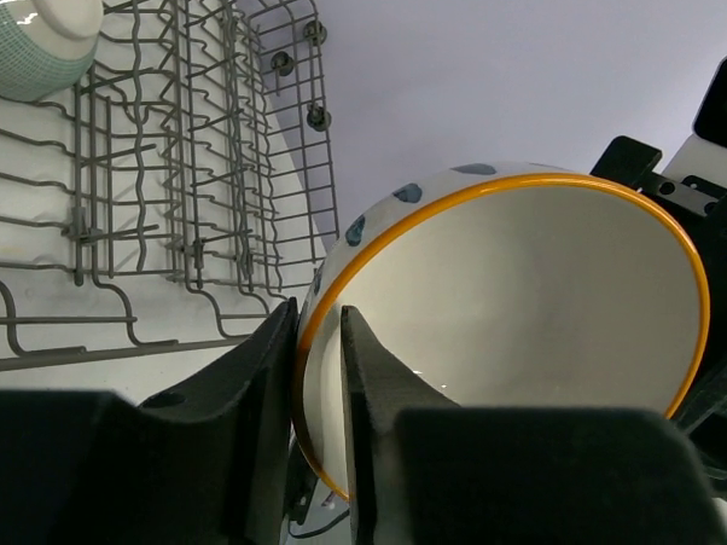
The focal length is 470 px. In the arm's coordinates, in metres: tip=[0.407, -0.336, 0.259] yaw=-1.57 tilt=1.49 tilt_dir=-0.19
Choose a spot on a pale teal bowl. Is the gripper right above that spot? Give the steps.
Pale teal bowl: at (28, 19)
Going straight down, the gripper lands: left of the image
Error right in the image ≈ -0.039 m (measured parallel to the ground, though from here the point appears right of the landing spot)
Error up in the image ≈ 0.196 m
Image right, in the arm's axes = (cos(yaw), sin(yaw)) = (cos(-1.57), sin(-1.57)) = (0.001, -1.000)
Image up, in the arm's axes = (-sin(yaw), cos(yaw)) = (1.000, 0.001)
Move = error right × image right + error up × image up = -0.039 × (0.001, -1.000) + 0.196 × (1.000, 0.001) = (0.196, 0.039) m
New position = tip + move = (0.407, -0.336) + (0.196, 0.039) = (0.603, -0.297) m
Length of the move = √(0.196² + 0.039²) = 0.200 m
Lined up (within 0.02 m)? 0.200 ≥ 0.02, so no
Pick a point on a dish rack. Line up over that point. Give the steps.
Dish rack: at (153, 197)
Going straight down, the gripper lands: left of the image
Error right in the image ≈ 0.126 m
Error up in the image ≈ 0.190 m
Image right, in the arm's axes = (cos(yaw), sin(yaw)) = (cos(-1.57), sin(-1.57)) = (0.001, -1.000)
Image up, in the arm's axes = (-sin(yaw), cos(yaw)) = (1.000, 0.001)
Move = error right × image right + error up × image up = 0.126 × (0.001, -1.000) + 0.190 × (1.000, 0.001) = (0.190, -0.126) m
New position = tip + move = (0.407, -0.336) + (0.190, -0.126) = (0.597, -0.462) m
Length of the move = √(0.190² + (-0.126)²) = 0.228 m
Already lined up (within 0.02 m)? 0.228 ≥ 0.02, so no
